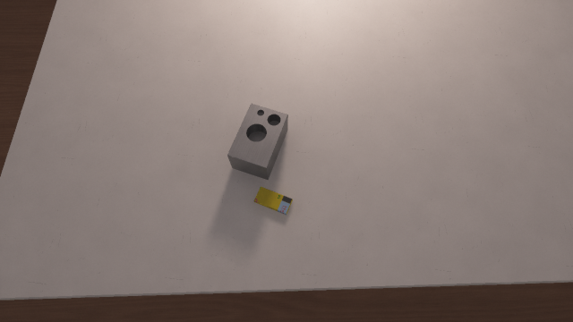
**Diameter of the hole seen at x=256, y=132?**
30 mm

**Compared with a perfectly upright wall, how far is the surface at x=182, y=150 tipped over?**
90 deg

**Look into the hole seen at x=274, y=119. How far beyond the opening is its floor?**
20 mm

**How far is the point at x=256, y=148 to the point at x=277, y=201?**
86 mm

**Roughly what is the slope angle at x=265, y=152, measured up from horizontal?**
0 deg

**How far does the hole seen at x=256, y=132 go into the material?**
23 mm

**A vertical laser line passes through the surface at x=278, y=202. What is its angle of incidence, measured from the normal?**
0 deg

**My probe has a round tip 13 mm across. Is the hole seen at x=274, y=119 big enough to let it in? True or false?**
True

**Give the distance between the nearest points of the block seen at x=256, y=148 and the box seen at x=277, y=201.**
15 mm

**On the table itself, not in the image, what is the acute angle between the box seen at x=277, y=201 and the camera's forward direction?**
69 deg

